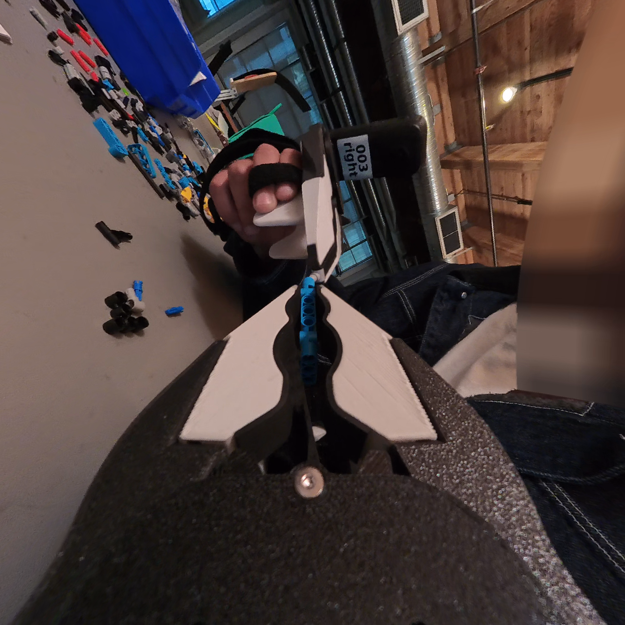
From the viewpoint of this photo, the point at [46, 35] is 221mm away.
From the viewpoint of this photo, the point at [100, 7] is 320mm away.
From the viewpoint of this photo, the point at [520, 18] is 2341mm away.
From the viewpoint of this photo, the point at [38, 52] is 200mm away.
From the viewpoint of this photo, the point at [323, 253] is 160mm away.
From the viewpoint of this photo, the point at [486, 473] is 57mm away.
